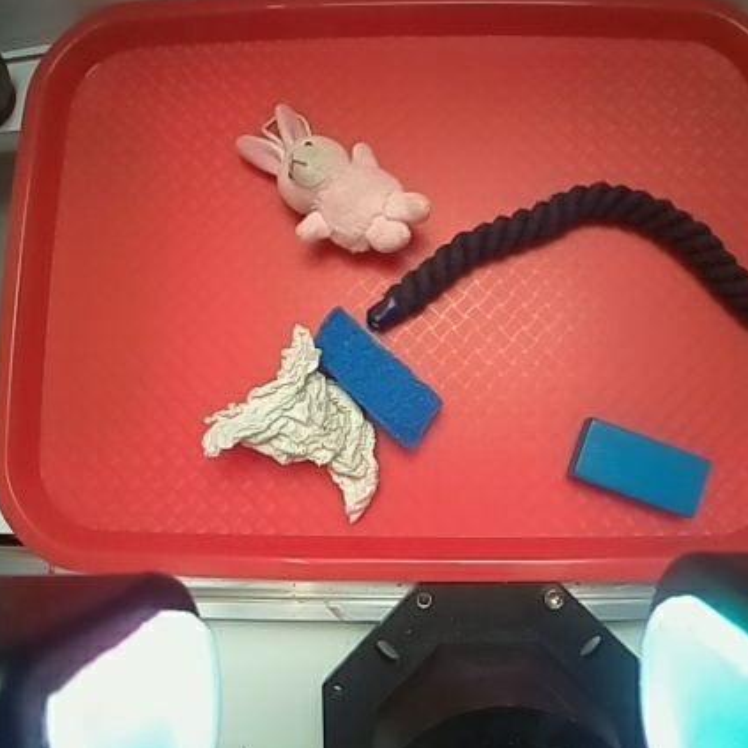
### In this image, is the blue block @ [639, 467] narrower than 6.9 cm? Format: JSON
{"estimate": true}

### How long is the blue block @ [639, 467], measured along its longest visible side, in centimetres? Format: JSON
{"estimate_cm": 7}

